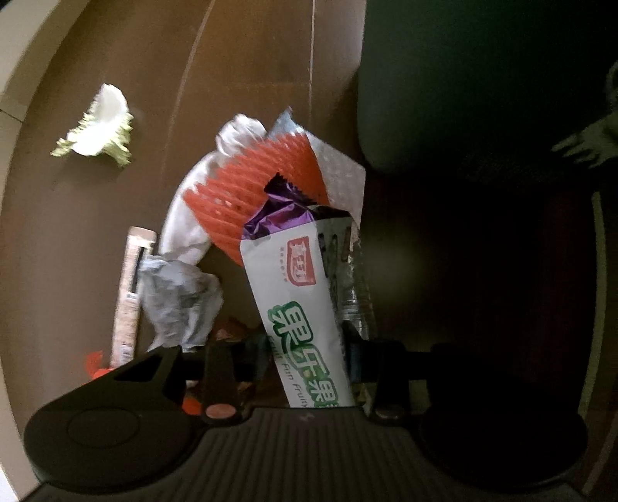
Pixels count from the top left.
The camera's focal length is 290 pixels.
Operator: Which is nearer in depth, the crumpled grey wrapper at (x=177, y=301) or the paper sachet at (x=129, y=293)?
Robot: Out of the crumpled grey wrapper at (x=177, y=301) and the paper sachet at (x=129, y=293), closest to the camera is the crumpled grey wrapper.
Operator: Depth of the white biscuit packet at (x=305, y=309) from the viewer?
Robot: Judging by eye, the white biscuit packet at (x=305, y=309) is 11.7 centimetres from the camera.
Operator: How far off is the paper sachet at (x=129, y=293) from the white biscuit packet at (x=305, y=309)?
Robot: Taking depth into account, the white biscuit packet at (x=305, y=309) and the paper sachet at (x=129, y=293) are 22.0 centimetres apart.
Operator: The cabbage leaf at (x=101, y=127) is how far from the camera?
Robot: Relative to the camera, the cabbage leaf at (x=101, y=127) sits at a depth of 24.9 centimetres.
